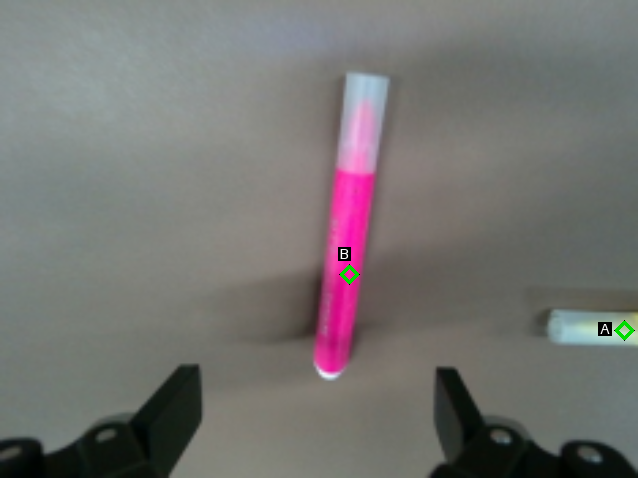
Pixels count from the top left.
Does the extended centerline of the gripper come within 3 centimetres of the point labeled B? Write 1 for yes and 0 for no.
0
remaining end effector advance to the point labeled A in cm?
Approx. 2.5 centimetres
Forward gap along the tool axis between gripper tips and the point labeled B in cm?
Approx. 1.4 centimetres
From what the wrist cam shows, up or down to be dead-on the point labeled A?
Up
